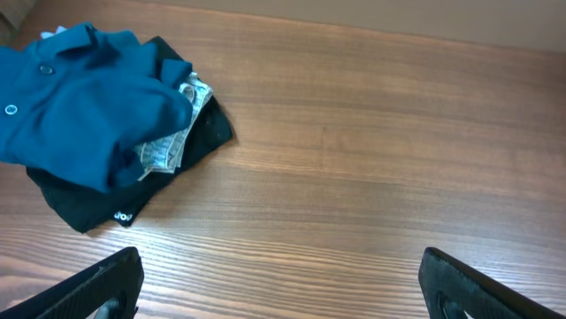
Is pixel <269, 296> or is pixel <445, 79> the farther one from the camera? pixel <445, 79>
what depth is pixel <185, 31> at
Measure in inches. Close to 24.1in.
Compute the depth of pixel <533, 73> in camera coordinates. Measure in inches. Estimated at 25.5in.
Pick the farther one: pixel <407, 16> or pixel <332, 223>. Pixel <407, 16> is further.
Next, the distance between pixel <332, 223> and pixel <445, 79>. Measure in inches. My estimate is 16.4in.
I'm checking: pixel <455, 74> further than 20in from the camera? (Y/N) Y
